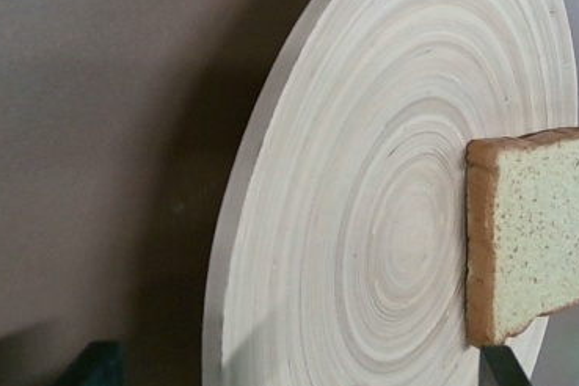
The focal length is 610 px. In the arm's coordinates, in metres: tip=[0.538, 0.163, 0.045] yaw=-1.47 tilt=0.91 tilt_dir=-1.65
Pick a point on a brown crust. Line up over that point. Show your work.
Brown crust: pixel (484, 152)
Spot straight below the gripper: (245, 331)
Gap right in the image ≈ 0.179 m
Gap up in the image ≈ 0.011 m
Image right, in the arm's axes = (cos(yaw), sin(yaw)) = (cos(-1.47), sin(-1.47)) = (0.101, -0.995)
Image up, in the arm's axes = (-sin(yaw), cos(yaw)) = (0.995, 0.101)
Move = gap right * image right + gap up * image up = 0.179 * (0.101, -0.995) + 0.011 * (0.995, 0.101) = (0.029, -0.177) m
Goal = tip + move = (0.538, 0.163) + (0.029, -0.177) = (0.567, -0.014) m
Distance to move = sqrt(0.029^2 + (-0.177)^2) = 0.179 m
Lined up to begin with (within 0.02 m)? 0.179 >= 0.02, so no
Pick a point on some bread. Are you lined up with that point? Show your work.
Bread: pixel (546, 190)
Spot straight below the gripper: (245, 331)
Gap right in the image ≈ 0.219 m
Gap up in the image ≈ -0.017 m (as if seen from straight overhead; perspective puts the point's pixel above the landing spot)
Image right, in the arm's axes = (cos(yaw), sin(yaw)) = (cos(-1.47), sin(-1.47)) = (0.101, -0.995)
Image up, in the arm's axes = (-sin(yaw), cos(yaw)) = (0.995, 0.101)
Move = gap right * image right + gap up * image up = 0.219 * (0.101, -0.995) + (-0.017) * (0.995, 0.101) = (0.005, -0.220) m
Goal = tip + move = (0.538, 0.163) + (0.005, -0.220) = (0.543, -0.057) m
Distance to move = sqrt(0.005^2 + (-0.220)^2) = 0.220 m
Lined up (within 0.02 m)? 0.220 >= 0.02, so no
